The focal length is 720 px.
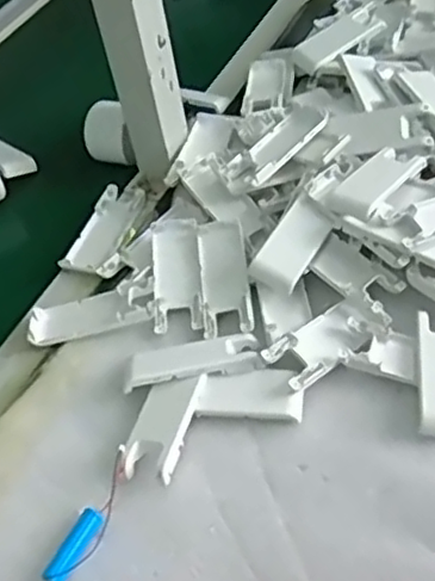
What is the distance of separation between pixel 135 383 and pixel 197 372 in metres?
0.046

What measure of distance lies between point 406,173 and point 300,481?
26.3cm

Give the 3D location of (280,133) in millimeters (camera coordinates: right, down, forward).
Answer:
(55, -136, 623)

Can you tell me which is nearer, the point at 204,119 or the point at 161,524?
the point at 161,524

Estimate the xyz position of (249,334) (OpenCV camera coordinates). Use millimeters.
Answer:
(25, 34, 547)

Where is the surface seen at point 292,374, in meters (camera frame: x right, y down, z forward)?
(0.054, 0.060, 0.512)

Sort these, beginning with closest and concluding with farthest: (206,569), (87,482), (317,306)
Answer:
(206,569) < (87,482) < (317,306)

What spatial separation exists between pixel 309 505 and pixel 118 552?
0.414 ft

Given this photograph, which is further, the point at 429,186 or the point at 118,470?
the point at 429,186

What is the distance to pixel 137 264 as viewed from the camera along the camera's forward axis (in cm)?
60.2

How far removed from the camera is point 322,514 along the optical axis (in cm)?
46.3

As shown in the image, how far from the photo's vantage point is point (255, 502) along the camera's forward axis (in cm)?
47.9

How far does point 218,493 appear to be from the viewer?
1.585 ft

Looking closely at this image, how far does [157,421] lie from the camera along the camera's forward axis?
0.505 meters

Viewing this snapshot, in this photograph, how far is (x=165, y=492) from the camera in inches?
18.85

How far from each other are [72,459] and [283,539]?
0.514ft

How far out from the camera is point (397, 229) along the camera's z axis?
1.762 ft

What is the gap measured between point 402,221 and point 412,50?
0.270 metres

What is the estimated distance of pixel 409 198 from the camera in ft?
1.926

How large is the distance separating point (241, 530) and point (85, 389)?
157 mm

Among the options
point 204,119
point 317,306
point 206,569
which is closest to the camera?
point 206,569

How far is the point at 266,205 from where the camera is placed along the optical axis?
614 mm

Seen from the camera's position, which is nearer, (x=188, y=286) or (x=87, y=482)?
(x=87, y=482)
